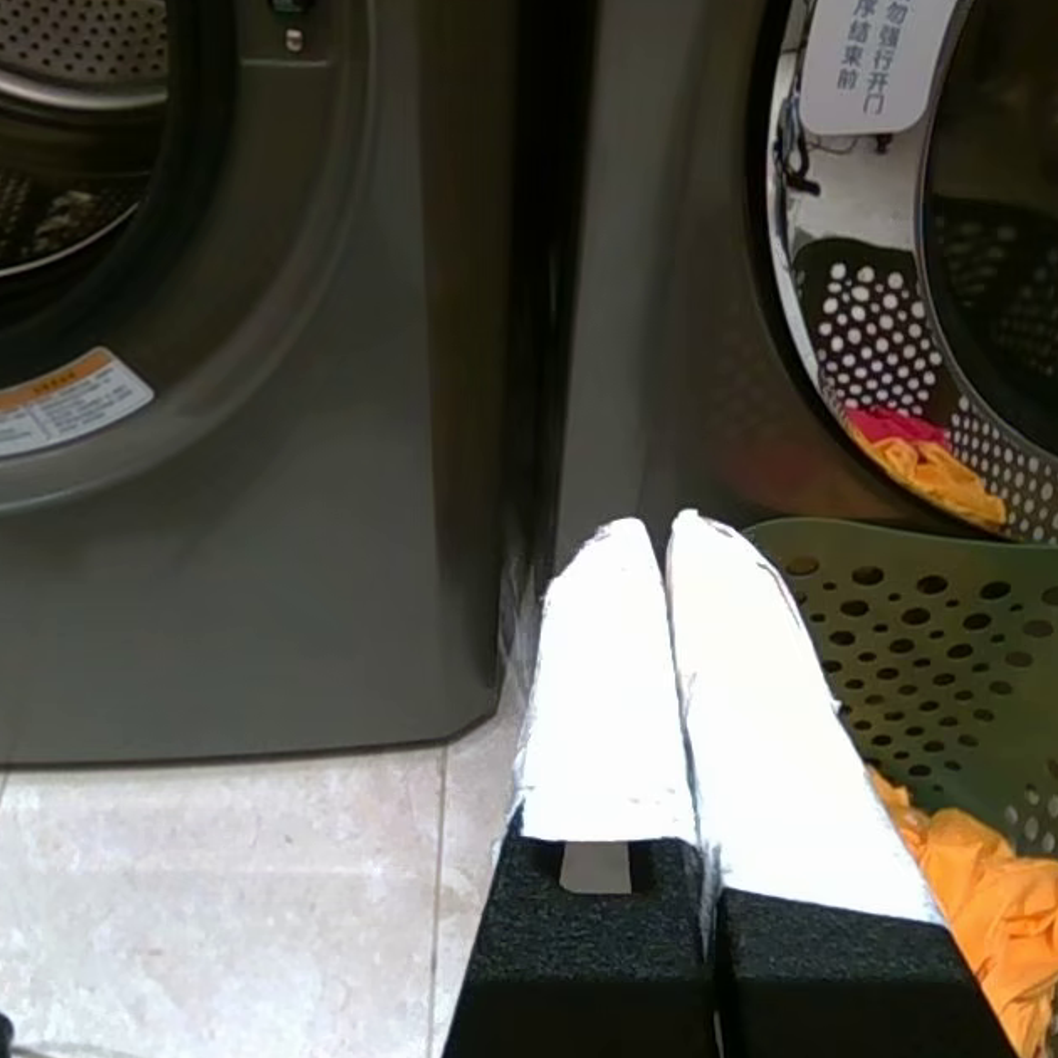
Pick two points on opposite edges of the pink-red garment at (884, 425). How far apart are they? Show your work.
True size: about 4.8 cm
Opposite edges: (851, 423), (943, 430)
Size in the image = sqrt((943 - 851)^2 + (430 - 423)^2) = 92 px
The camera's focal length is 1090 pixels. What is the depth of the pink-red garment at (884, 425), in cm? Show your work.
Distance = focal length * true size / size in the image = 1090 * 4.8 / 92 = 56.9 cm
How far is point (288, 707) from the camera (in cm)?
79.3
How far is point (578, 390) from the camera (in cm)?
59.6
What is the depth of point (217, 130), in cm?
50.1
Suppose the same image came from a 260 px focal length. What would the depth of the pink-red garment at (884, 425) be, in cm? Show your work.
Distance = focal length * true size / size in the image = 260 * 4.8 / 92 = 13.6 cm
